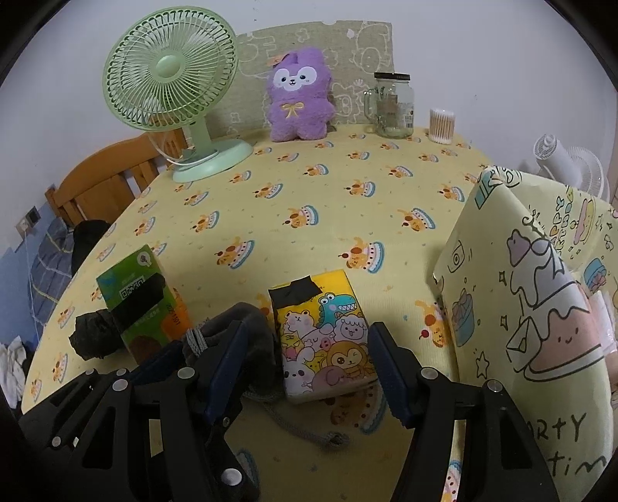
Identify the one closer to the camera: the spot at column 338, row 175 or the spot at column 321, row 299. spot at column 321, row 299
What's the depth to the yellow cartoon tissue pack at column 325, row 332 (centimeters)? 12.4
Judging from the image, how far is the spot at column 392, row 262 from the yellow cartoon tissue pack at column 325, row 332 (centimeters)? 9.3
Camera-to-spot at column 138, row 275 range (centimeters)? 13.3
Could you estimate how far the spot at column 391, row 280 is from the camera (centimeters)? 17.2
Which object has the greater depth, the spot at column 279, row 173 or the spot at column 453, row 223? spot at column 279, row 173
